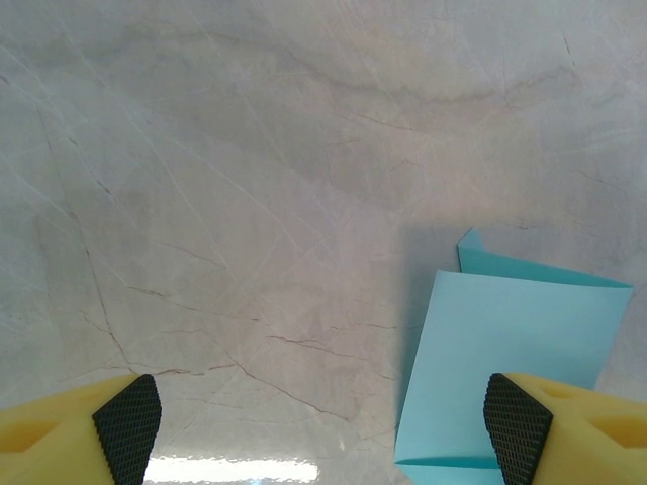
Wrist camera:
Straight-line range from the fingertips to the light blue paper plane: 12.3 cm.
